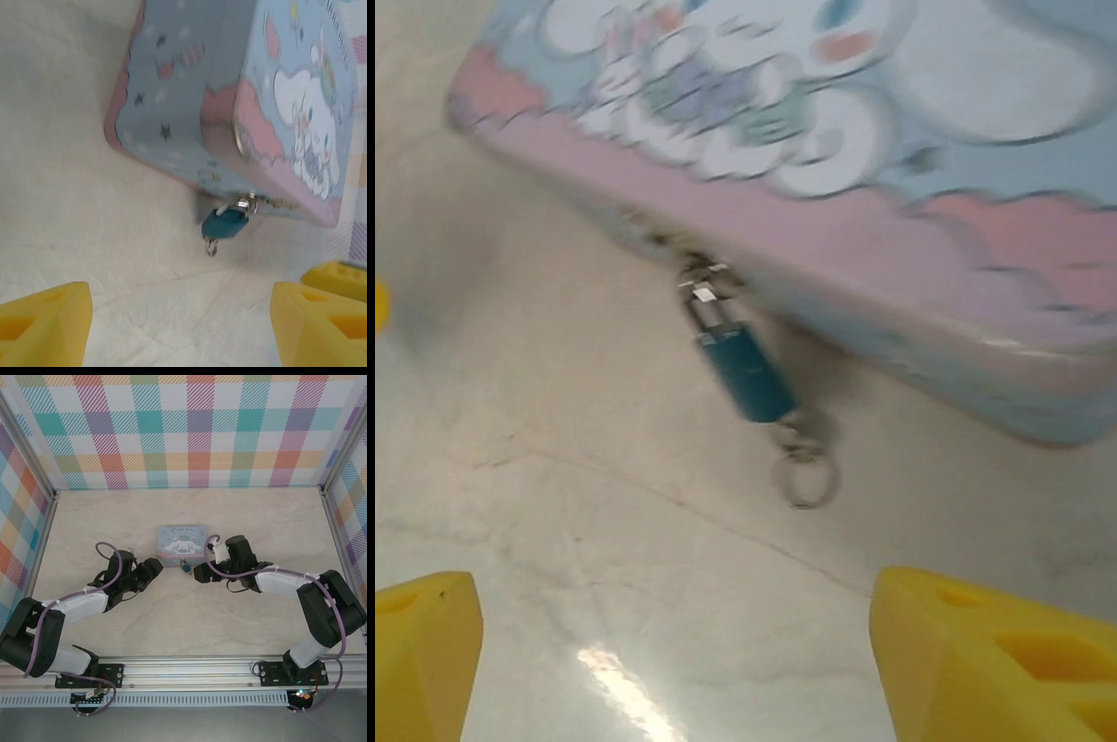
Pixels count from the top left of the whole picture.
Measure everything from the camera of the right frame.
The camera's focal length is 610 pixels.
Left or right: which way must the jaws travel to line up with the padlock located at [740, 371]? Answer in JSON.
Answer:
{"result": "right"}
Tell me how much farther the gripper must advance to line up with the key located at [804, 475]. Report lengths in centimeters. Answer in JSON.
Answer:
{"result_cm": 6.7}
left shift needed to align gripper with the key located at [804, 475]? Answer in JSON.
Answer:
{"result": false}
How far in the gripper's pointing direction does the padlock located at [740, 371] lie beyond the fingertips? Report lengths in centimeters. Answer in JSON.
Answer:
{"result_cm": 6.6}
